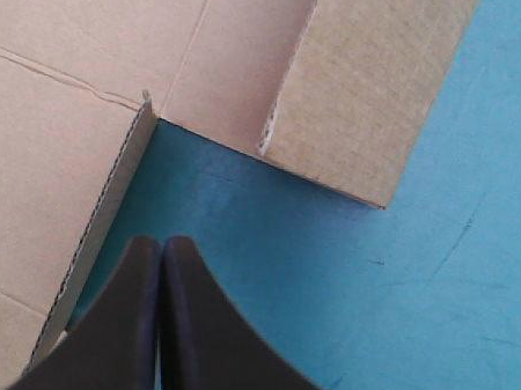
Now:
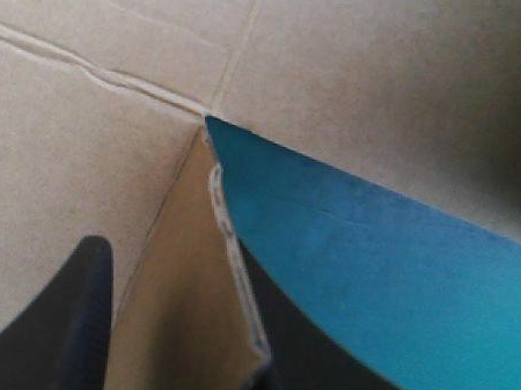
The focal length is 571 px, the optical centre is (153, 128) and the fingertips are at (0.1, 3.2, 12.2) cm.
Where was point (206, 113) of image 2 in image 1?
[158, 116]
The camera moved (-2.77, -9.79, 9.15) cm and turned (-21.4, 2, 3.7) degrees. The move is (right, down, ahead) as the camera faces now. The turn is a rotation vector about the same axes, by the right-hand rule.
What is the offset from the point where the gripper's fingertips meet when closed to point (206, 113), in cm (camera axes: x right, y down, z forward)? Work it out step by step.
Same point in image 1: (158, 116)
Lens distortion: small
Corrected for the turn = (158, 116) rotated by (21.4, -2, -3.7) degrees = (129, -109)
Shift in y = -109 - 113 = -222 px
Pixels from centre = -109 - 128 = -237 px
Depth = (focal length × move down - pixels from centre × move ahead) / shift = (571 × (-9.79) - (-237) × 9.15) / (-222) = (-5590.09 - (-2168.55)) / (-222) = -3421.54 / (-222) = 15.4 cm
Right of the camera = (x - centre x) × depth / focal length = (206 - 153) × 15.4 / 571 = 1.4 cm
Down from the camera = (y - centre y) × depth / focal length = (113 - 128) × 15.4 / 571 = -0.4 cm
Offset = (right, down, depth) - fingertips = (1.4, -0.4, 15.4) - (0.1, 3.2, 12.2) = (1.3, -3.6, 3.2) cm
Would closing now pinch that exact spot? no
